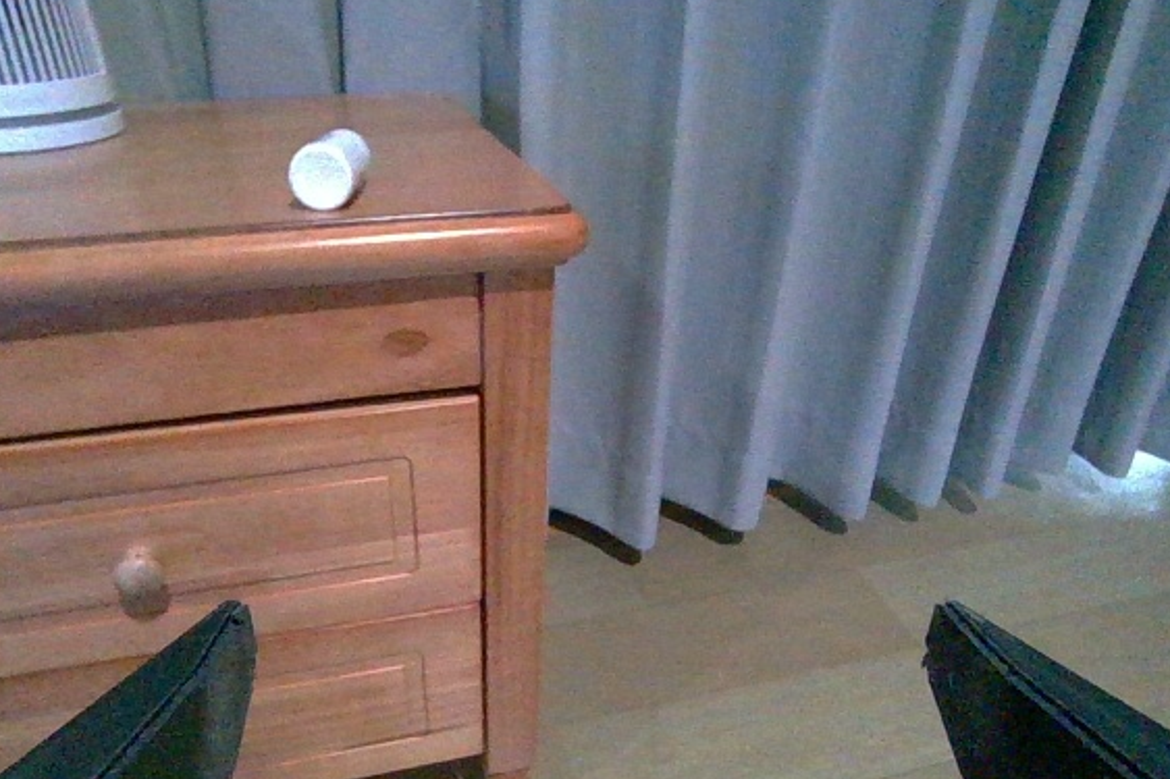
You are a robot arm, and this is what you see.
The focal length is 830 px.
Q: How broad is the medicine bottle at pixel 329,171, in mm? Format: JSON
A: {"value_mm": 32}
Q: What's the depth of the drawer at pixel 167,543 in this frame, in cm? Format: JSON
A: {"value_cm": 44.8}
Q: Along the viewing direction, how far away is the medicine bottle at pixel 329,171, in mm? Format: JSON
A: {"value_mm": 390}
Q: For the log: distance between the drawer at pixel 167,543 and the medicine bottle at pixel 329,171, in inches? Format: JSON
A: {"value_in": 8.5}
